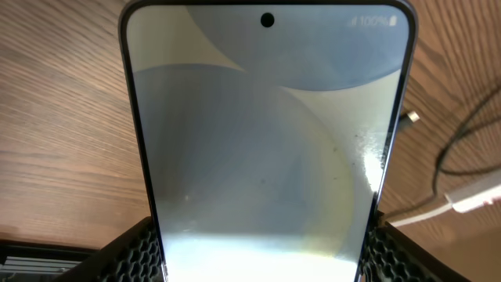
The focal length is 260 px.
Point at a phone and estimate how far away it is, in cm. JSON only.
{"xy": [267, 79], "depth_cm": 6.5}
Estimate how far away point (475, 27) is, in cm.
19.1
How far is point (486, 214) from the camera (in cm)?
57.8
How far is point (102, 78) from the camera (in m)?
0.176
